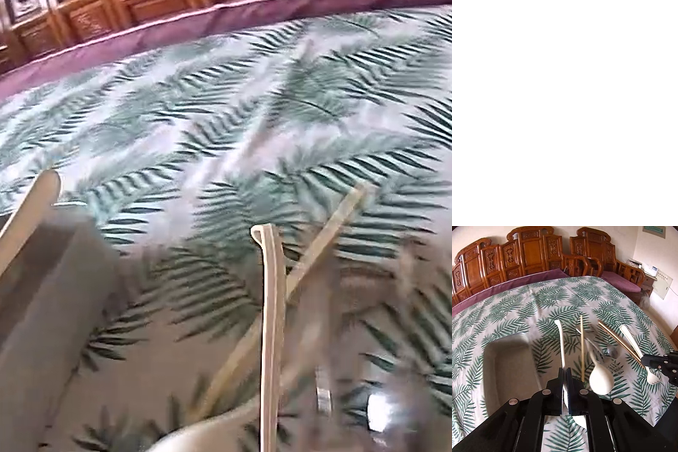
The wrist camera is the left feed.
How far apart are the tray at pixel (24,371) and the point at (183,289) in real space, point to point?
112 mm
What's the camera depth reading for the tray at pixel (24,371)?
273 mm
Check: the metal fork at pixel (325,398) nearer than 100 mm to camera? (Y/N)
N
